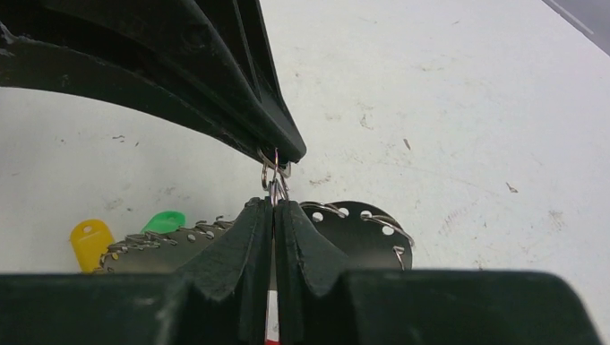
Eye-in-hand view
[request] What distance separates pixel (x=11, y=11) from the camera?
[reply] 8.7 cm
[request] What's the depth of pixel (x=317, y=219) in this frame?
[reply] 14.8 cm
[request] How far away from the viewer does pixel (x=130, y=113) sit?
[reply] 30.7 cm
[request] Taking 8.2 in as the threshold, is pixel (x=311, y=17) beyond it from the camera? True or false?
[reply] true
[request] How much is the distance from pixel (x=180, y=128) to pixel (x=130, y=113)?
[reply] 4.4 cm
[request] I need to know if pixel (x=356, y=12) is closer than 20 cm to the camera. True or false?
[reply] false
